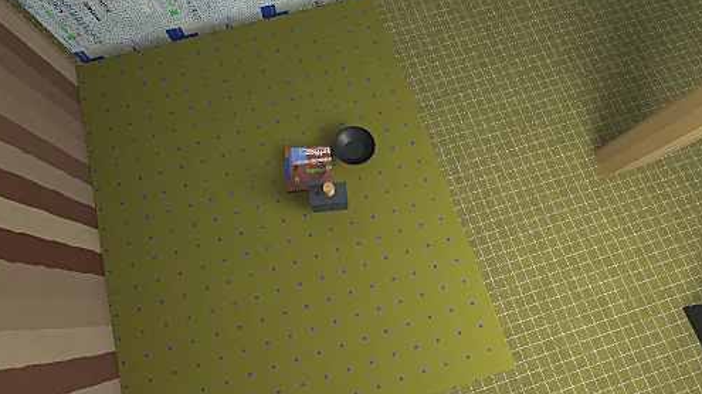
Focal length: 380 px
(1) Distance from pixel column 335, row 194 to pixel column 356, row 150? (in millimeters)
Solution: 157
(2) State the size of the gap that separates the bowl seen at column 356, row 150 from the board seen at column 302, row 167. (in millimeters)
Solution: 12
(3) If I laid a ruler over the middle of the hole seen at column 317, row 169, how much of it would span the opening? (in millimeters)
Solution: 44
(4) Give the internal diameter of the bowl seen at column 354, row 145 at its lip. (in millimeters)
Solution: 99
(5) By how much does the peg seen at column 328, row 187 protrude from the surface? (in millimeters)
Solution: 26
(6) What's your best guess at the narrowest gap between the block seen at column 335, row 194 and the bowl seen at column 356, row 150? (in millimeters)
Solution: 57
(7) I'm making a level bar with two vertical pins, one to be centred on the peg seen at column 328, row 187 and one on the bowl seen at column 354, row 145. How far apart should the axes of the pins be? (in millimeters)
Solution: 141
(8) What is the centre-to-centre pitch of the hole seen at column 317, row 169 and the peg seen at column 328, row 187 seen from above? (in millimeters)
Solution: 78
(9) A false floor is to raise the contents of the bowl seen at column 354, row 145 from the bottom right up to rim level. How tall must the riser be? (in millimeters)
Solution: 24
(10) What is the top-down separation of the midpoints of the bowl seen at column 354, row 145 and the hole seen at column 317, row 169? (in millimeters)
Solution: 105
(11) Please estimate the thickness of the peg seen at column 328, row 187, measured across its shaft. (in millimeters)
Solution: 23
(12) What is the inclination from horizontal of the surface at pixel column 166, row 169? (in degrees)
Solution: 0
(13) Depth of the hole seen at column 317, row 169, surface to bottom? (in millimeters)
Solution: 10
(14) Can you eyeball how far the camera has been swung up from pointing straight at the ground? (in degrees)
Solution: 17
